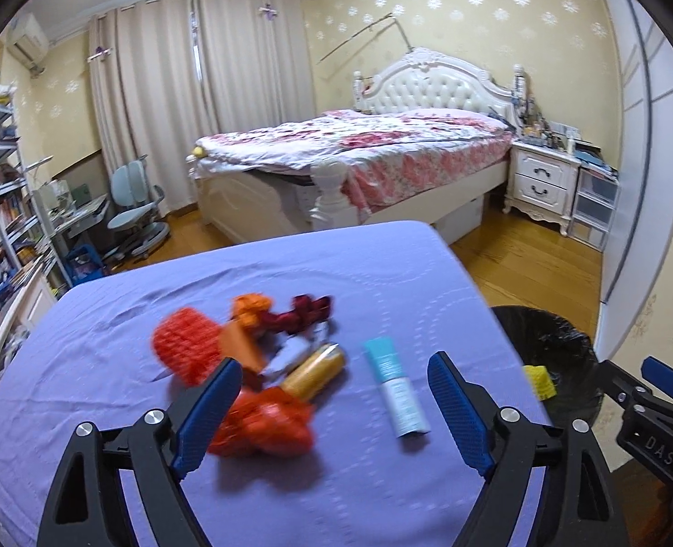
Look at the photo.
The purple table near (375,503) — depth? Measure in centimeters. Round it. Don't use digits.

twelve centimetres

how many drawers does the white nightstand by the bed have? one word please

two

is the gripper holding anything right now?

no, its blue-padded jaws are open with nothing gripped between them.

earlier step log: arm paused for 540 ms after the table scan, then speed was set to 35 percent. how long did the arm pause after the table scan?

540 ms

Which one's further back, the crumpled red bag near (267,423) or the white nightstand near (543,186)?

the white nightstand

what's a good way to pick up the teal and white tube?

close the jaws gently across its narrow width so it doesn't get squashed.

